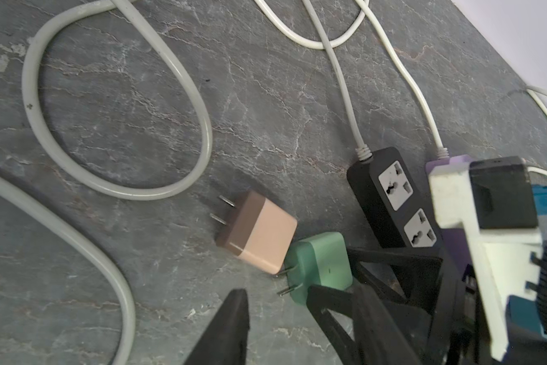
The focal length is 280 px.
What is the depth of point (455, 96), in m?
0.41
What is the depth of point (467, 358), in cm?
14.1
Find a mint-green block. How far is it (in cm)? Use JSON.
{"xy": [316, 257], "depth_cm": 21.3}
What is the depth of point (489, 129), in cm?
44.2
